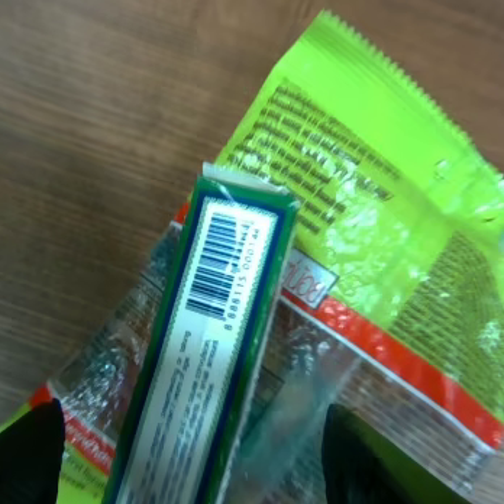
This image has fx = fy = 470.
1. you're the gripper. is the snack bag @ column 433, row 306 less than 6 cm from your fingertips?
no
